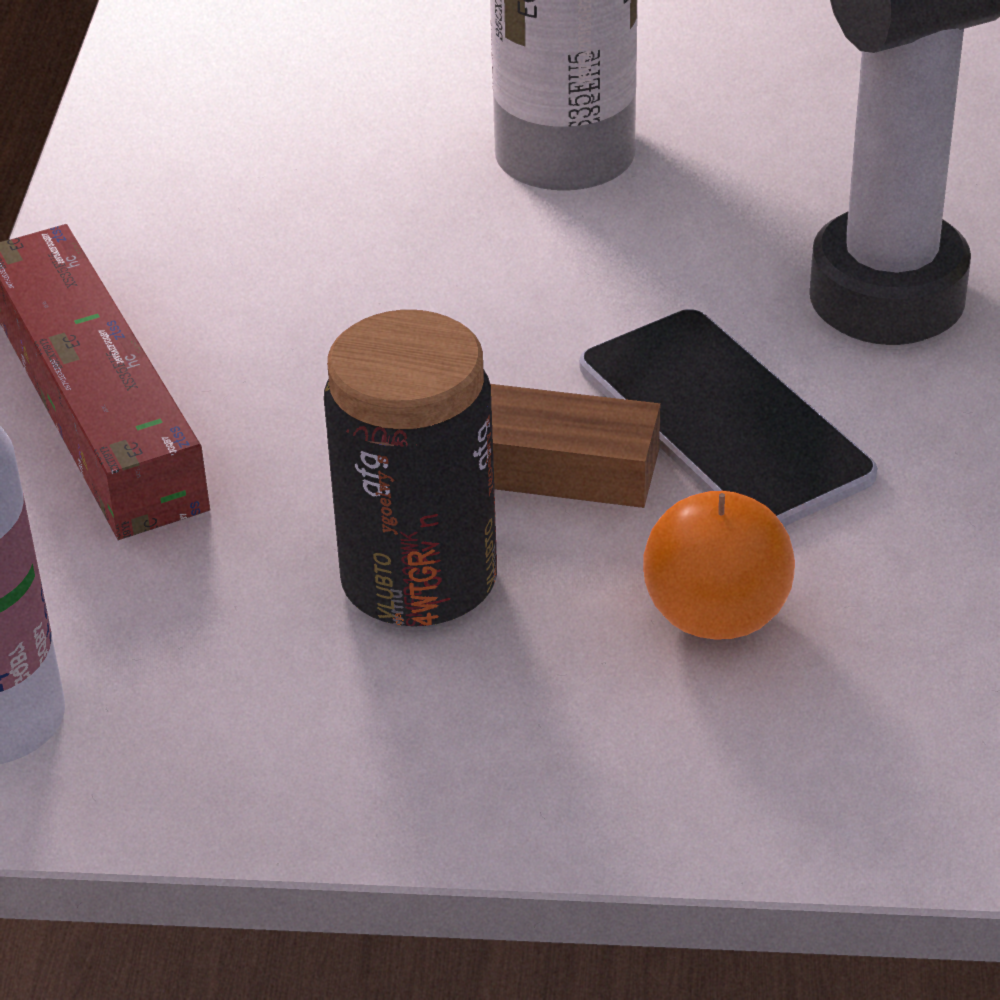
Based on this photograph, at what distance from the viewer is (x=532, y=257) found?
1272 mm

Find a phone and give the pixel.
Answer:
[730,416]

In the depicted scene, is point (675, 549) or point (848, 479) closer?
point (675, 549)

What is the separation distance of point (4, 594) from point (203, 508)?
17.6 centimetres

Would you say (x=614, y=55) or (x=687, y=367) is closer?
(x=687, y=367)

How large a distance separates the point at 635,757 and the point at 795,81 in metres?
0.518

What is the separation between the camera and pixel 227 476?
115.0cm

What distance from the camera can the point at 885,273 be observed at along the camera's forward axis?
1.196 m

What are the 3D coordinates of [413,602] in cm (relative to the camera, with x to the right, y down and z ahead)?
(-3.7, 4.3, 105.5)

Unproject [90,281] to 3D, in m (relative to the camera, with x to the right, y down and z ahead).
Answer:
(-0.197, -0.105, 1.198)

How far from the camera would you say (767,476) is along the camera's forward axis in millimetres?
1128

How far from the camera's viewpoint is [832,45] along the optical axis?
1.417m

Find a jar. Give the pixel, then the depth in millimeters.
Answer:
(411, 467), 1005 millimeters

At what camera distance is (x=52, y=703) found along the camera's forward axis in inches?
40.28

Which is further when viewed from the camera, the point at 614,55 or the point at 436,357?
the point at 614,55

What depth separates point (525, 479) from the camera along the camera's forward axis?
3.708 feet

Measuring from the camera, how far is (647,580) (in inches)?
41.28

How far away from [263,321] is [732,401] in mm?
241

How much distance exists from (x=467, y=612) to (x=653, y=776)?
0.118 metres
